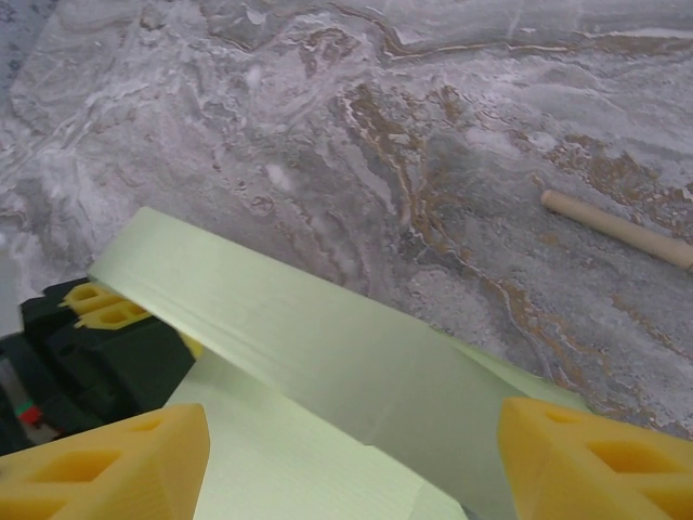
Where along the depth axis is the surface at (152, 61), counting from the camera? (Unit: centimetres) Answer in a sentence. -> The depth of the surface at (152, 61) is 43.3 centimetres.
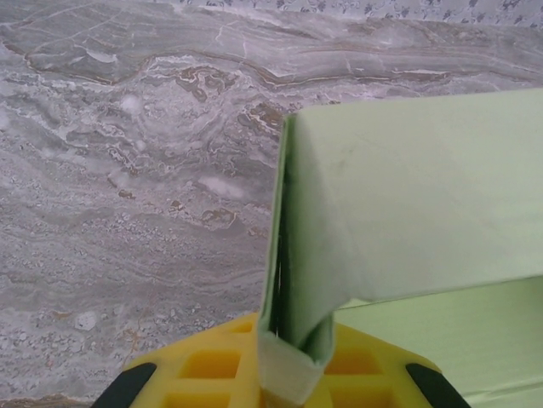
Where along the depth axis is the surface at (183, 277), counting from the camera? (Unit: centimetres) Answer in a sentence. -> The depth of the surface at (183, 277) is 19.8 centimetres.
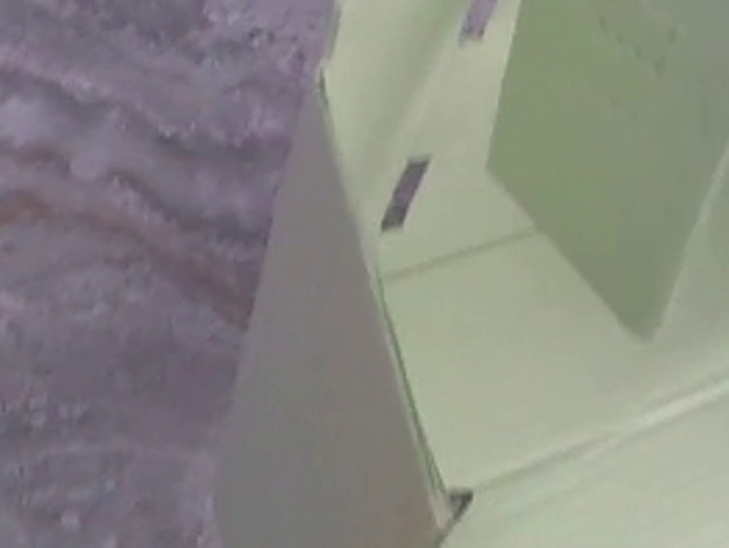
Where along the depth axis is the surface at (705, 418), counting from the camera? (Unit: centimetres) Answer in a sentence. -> The depth of the surface at (705, 418) is 20.7 centimetres.
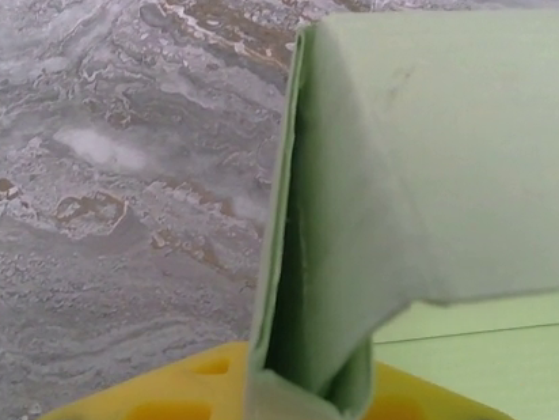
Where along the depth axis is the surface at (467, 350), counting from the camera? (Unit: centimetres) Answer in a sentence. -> The depth of the surface at (467, 350) is 14.5 centimetres.
